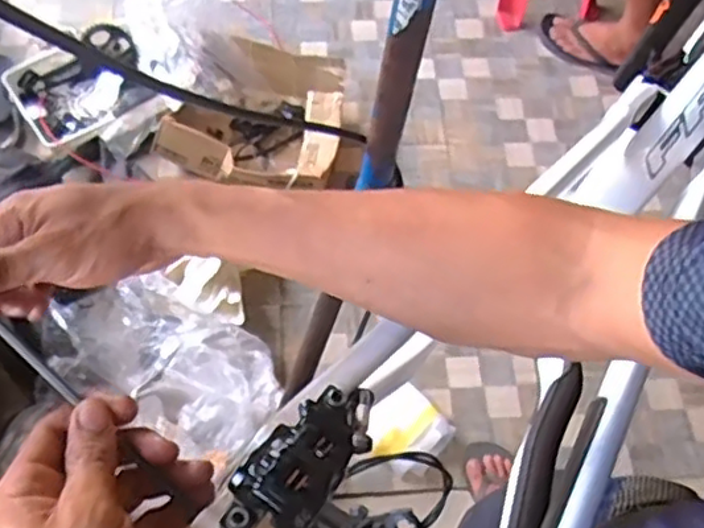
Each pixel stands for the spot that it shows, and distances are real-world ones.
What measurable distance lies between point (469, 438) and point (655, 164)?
935 mm

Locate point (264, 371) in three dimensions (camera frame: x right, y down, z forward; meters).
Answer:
(-0.166, 0.205, 1.429)

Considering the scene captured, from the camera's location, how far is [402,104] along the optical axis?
33.50 inches

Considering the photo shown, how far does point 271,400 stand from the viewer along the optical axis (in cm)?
139.9

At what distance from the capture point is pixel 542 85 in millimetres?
1891

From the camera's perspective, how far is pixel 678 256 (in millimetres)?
326

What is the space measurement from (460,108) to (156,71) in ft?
2.363

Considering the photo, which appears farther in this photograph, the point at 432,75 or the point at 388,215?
the point at 432,75

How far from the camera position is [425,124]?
1.781m

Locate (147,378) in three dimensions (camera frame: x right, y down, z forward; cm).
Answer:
(-38.1, 21.3, 139.7)

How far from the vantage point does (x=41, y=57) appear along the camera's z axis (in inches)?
71.31

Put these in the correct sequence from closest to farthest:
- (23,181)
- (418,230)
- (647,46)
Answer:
(418,230)
(647,46)
(23,181)

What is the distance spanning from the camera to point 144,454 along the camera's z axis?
374 millimetres

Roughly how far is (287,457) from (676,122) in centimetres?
40.5

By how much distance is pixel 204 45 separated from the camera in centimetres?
165.2

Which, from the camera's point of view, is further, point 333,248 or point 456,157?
point 456,157

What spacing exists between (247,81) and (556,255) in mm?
1423

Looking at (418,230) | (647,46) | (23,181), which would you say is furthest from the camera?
(23,181)

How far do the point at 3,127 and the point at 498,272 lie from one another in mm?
1631

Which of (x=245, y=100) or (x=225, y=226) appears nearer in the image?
(x=225, y=226)

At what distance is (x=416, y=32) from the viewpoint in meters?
0.746

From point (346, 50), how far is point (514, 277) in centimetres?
164.4

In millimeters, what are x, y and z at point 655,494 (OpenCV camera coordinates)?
(219, 166, 540)
